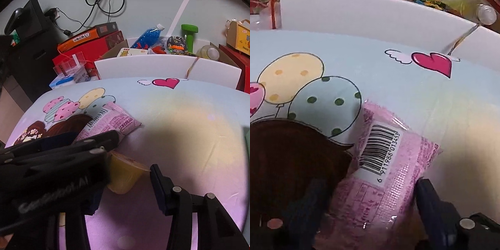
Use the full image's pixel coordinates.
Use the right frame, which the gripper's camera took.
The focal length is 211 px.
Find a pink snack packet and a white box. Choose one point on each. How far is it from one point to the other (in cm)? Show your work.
Pink snack packet: at (387, 169), depth ≈ 11.2 cm
White box: at (370, 8), depth ≈ 23.6 cm
Offset in the image plane ≈ 17.7 cm
Depth offset = 23.6 − 11.2 = 12.4 cm
Distance = √(offset in the image plane² + depth offset²) = √(17.7² + 12.4²) = 21.6 cm
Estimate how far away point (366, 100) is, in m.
0.18
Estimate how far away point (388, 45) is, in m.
0.23
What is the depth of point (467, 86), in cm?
22.2
